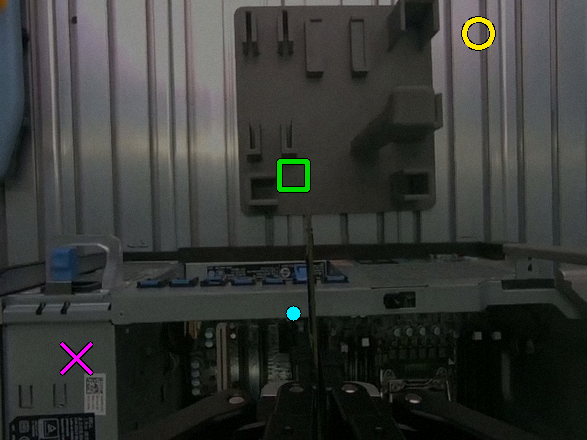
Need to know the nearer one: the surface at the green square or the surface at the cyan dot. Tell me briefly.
Should be the surface at the cyan dot.
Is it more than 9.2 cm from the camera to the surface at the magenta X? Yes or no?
Yes.
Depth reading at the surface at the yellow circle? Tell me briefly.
Roughly 39.3 cm.
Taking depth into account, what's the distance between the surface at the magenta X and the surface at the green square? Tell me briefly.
24.7 cm or so.
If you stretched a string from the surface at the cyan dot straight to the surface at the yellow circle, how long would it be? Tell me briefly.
About 37.5 cm apart.
